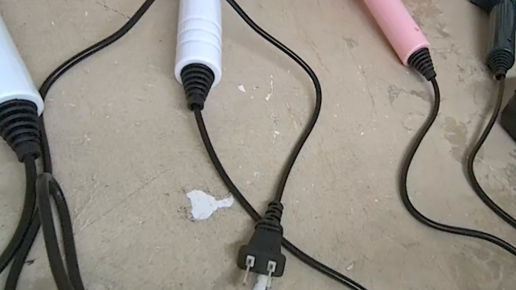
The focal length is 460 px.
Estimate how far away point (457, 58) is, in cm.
54.4
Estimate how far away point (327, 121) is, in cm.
38.7
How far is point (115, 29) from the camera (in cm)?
36.1
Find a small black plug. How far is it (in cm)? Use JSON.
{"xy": [260, 256], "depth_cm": 26.5}
